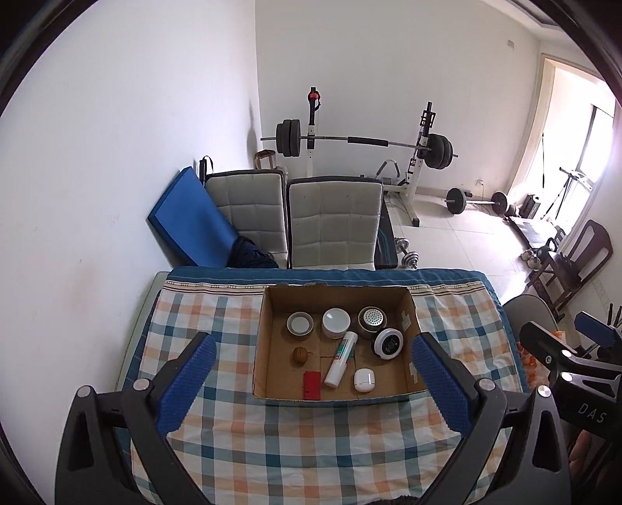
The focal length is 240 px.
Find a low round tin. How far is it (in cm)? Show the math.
Position in the image: (300, 324)
Edges: (287, 328), (312, 320)
Apparent size = sqrt((312 - 287)^2 + (328 - 320)^2) = 26 px
True size ≈ 5.8 cm
Distance from the camera = focal length * true size / apparent size = 240 * 5.8 / 26 = 53.5 cm
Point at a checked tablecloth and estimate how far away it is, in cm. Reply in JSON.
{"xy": [311, 439], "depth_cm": 35.6}
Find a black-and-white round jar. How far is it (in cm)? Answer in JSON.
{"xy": [388, 343], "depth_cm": 45.0}
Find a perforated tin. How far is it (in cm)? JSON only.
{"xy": [372, 319], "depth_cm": 48.0}
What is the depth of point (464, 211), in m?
2.074
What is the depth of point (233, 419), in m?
0.375
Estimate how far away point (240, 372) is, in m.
0.446
